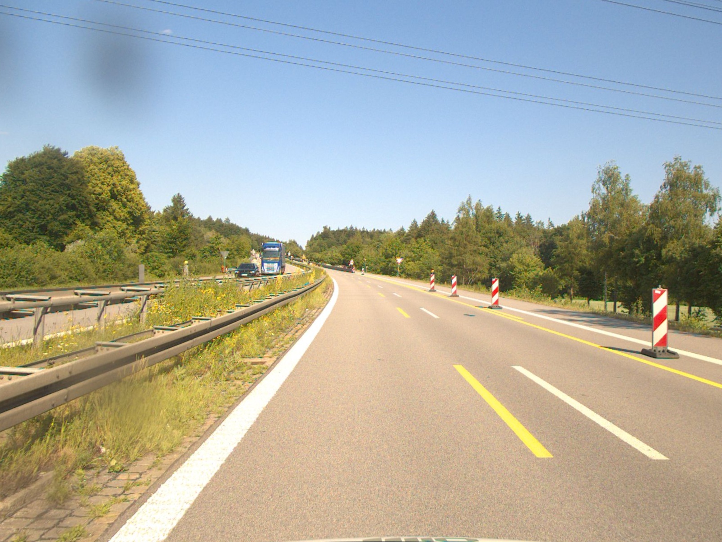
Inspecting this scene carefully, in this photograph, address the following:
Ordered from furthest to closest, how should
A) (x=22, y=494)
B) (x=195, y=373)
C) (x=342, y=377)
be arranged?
(x=342, y=377) → (x=195, y=373) → (x=22, y=494)

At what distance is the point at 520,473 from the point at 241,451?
7.76 feet

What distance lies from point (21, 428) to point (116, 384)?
6.16 ft

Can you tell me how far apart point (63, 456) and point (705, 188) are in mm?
71676

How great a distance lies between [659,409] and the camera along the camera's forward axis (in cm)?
818

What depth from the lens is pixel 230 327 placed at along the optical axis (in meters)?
12.1

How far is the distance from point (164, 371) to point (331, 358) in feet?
15.2

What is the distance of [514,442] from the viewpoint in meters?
6.66

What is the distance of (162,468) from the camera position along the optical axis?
19.2ft

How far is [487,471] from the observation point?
5761mm

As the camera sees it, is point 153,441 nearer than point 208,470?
No

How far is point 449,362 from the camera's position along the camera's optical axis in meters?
12.4

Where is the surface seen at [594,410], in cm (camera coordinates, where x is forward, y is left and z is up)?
(811, -261, -149)

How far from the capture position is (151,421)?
256 inches

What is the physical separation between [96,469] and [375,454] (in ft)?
7.29

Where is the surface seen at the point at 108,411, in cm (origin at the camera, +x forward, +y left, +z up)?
(638, 219, -116)

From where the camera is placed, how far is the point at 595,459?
608cm

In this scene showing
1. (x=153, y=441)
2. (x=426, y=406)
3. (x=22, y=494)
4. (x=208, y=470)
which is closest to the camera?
(x=22, y=494)

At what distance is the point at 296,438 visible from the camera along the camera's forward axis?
6879mm

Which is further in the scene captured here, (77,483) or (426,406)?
(426,406)

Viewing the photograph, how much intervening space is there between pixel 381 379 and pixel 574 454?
455cm

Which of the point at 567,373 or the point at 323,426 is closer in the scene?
the point at 323,426

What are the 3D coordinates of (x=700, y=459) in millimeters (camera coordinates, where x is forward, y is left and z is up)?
(5962, -2811, -1488)
